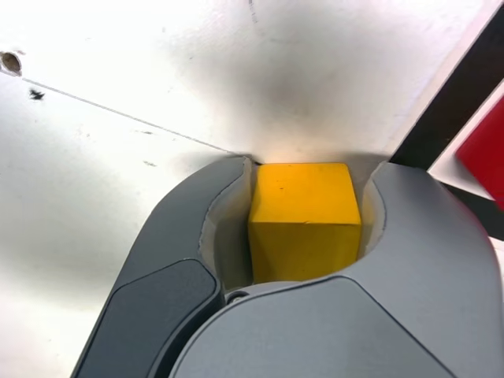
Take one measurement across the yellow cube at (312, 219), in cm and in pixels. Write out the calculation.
Actual size ≈ 3.9 cm
Endpoints: (249, 224), (359, 217)
Apparent size = √((359 − 249)² + (224 − 217)²) = 110 px
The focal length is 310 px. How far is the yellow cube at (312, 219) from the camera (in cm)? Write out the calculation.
Distance from the camera = focal length × actual size ÷ apparent size = 310 × 3.9 ÷ 110 = 11.0 cm
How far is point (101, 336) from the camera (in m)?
0.062
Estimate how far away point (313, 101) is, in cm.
12.1
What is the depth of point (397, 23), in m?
0.103
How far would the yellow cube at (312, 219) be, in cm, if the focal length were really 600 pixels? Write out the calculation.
Distance from the camera = focal length × actual size ÷ apparent size = 600 × 3.9 ÷ 110 = 21.3 cm
